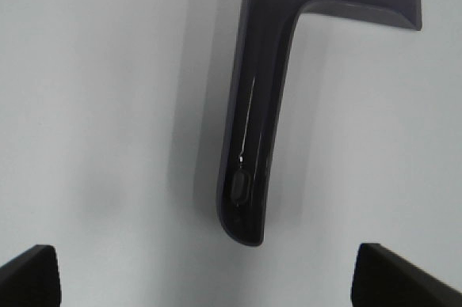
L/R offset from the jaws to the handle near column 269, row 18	4 cm right
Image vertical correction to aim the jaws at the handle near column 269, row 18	Up
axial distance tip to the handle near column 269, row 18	15 cm
